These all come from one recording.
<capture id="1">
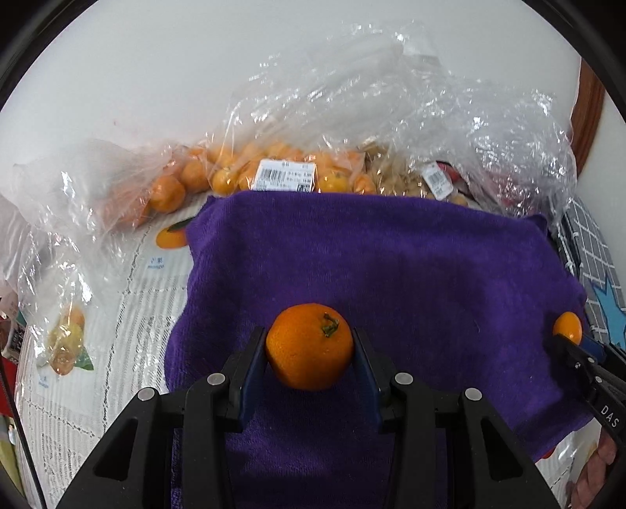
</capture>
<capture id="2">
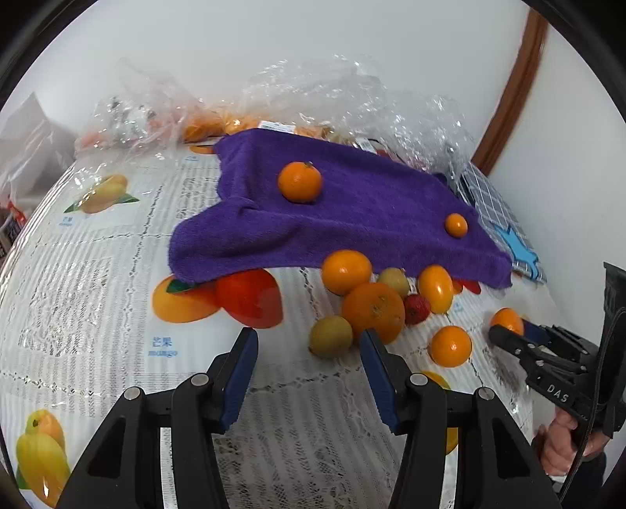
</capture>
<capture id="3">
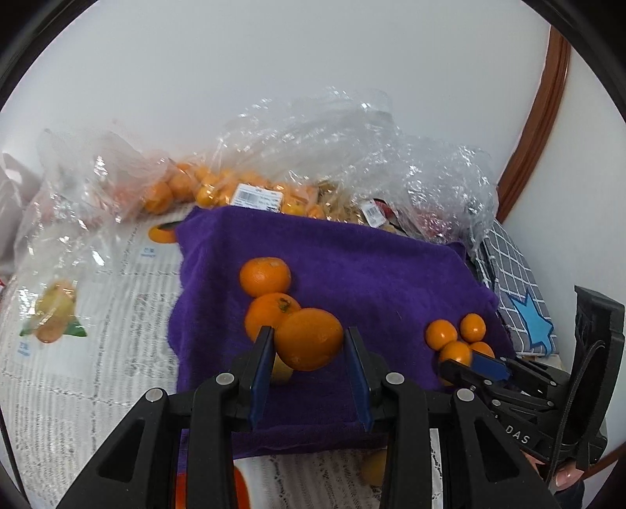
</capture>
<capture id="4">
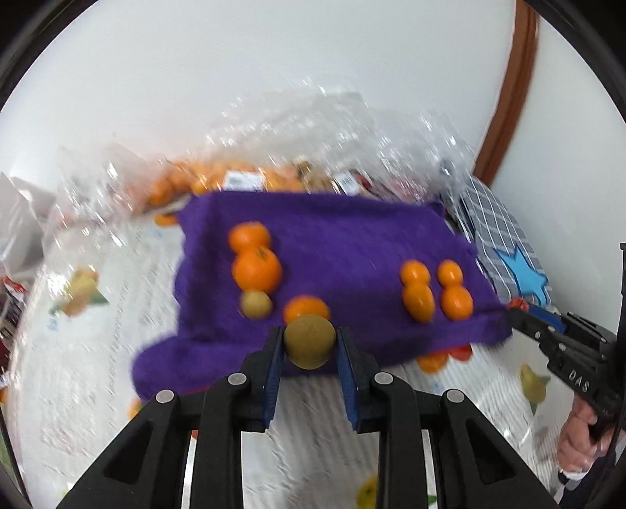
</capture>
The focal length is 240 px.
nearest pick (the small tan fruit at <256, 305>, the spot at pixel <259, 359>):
The spot at pixel <259, 359>
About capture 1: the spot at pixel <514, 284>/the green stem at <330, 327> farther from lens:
The spot at pixel <514, 284>
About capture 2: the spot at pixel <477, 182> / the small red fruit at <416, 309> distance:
46 centimeters
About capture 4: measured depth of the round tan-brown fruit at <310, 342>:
11 centimeters
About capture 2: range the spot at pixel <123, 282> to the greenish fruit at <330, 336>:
14 centimeters
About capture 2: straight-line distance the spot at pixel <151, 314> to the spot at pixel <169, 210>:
10 centimeters
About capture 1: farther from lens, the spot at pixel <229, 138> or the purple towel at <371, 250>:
The spot at pixel <229, 138>
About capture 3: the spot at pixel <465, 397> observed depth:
6 centimeters
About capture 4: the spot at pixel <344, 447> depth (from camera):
14 centimeters
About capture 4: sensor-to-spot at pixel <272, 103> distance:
31 centimeters
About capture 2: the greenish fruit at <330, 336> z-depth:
12 centimeters
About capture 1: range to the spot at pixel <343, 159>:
21 centimeters
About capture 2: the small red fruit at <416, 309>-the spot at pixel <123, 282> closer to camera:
The spot at pixel <123, 282>
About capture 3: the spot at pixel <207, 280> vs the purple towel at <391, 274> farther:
The purple towel at <391, 274>
